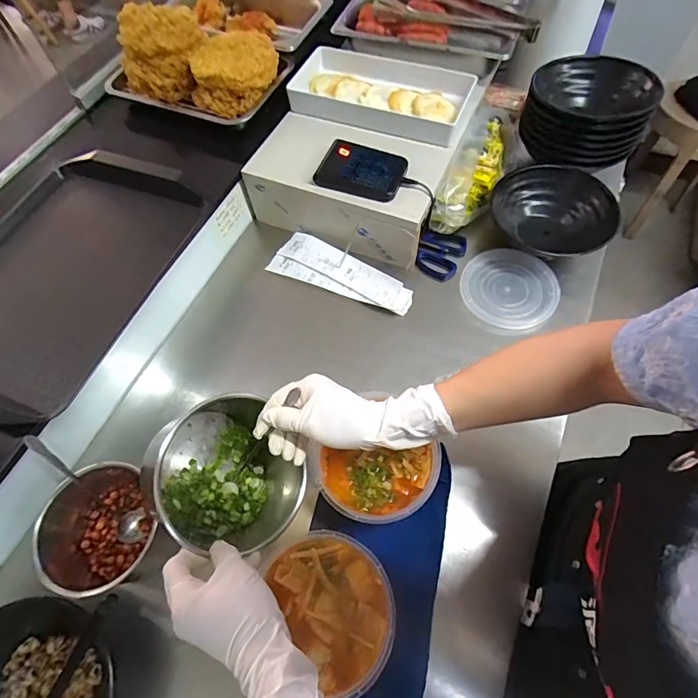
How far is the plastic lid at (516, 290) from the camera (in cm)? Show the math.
Endpoints: (459, 290), (560, 290)
True size: about 16.2 cm
Size in pixels = 560 - 459 = 101 px
Focal length: about 420 px
Depth = focal length * true size / size in pixels = 420 * 16.2 / 101 = 67.4 cm
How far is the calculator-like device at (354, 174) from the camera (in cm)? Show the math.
Endpoints: (321, 161), (402, 182)
True size: about 13.0 cm
Size in pixels = sqrt((402 - 321)^2 + (182 - 161)^2) = 84 px
Depth = focal length * true size / size in pixels = 420 * 13.0 / 84 = 65.0 cm
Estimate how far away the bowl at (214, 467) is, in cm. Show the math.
Endpoints: (185, 415), (266, 546)
True size: about 18.5 cm
Size in pixels = sqrt((266 - 185)^2 + (546 - 415)^2) = 154 px
Depth = focal length * true size / size in pixels = 420 * 18.5 / 154 = 50.5 cm
